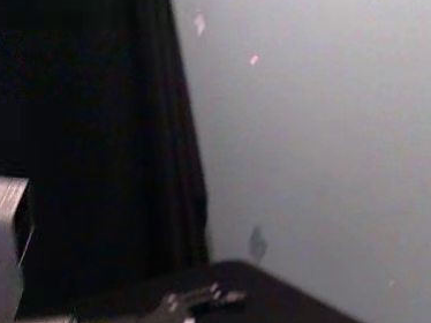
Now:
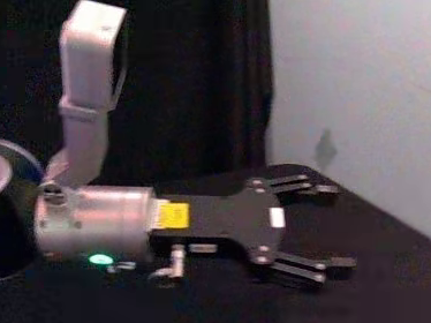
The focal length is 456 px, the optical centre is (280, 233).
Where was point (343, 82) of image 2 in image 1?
[264, 184]
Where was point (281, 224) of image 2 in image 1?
out of view
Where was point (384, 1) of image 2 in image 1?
[286, 116]
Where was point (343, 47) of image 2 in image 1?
[260, 155]
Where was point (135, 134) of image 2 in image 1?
[77, 248]
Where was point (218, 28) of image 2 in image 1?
[149, 144]
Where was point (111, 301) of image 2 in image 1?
out of view
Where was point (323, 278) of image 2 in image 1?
out of view
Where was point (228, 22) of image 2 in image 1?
[158, 139]
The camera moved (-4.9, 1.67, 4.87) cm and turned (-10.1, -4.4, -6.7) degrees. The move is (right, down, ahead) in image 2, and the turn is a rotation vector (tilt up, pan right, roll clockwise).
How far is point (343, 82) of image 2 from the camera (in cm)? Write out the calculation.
Match in image 1: (264, 184)
Lens distortion: small
With the camera's turn undone = (264, 184) rotated by (10.1, 4.4, 6.7) degrees = (310, 101)
Shift in x = 310 − 343 = -33 px
Pixels from centre = 310 − 280 = 30 px
Depth = (focal length × move right − pixels from centre × move ahead) / shift = (456 × (-4.9) − 30 × 4.87) / (-33) = (-2234.4 − 146.1) / (-33) = -2380.5 / (-33) = 72.1 cm
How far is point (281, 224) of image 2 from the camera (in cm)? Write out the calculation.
Match in image 1: out of view, so can't triangulate
Estimated depth ≈ 33.8 cm
